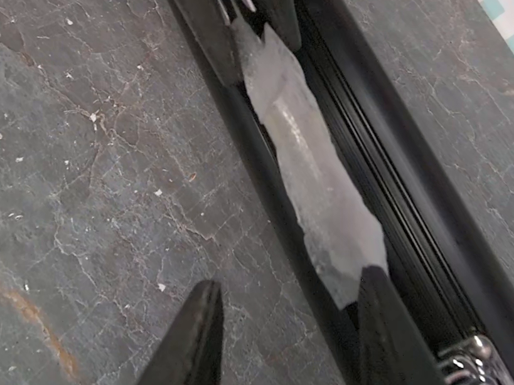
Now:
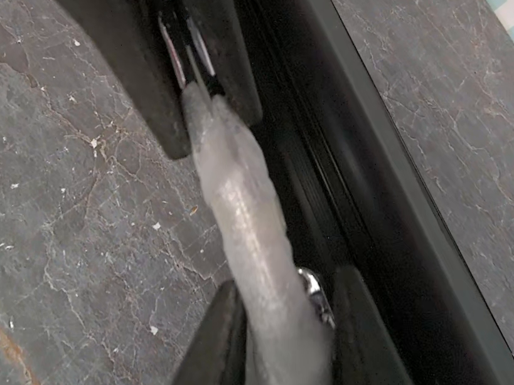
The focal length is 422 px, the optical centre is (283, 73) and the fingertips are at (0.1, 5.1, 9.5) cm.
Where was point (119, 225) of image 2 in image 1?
[123, 193]
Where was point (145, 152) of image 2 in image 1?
[144, 124]
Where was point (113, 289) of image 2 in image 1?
[121, 251]
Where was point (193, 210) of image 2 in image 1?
[192, 177]
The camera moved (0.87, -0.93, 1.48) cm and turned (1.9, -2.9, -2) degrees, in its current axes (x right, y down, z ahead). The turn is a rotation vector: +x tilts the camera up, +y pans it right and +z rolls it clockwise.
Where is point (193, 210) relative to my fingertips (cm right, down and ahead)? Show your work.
Same point in image 1: (192, 177)
Lens distortion: small, but non-square pixels can throw off triangulation
Depth ≈ 27.9 cm
Right of the camera ≈ -5.9 cm
Down from the camera ≈ 8.4 cm
From the fingertips = (right, down, depth) - fingertips = (-5.9, 8.4, 27.9) - (0.1, 5.1, 9.5) = (-6.0, 3.3, 18.4) cm
Between the fingers? no
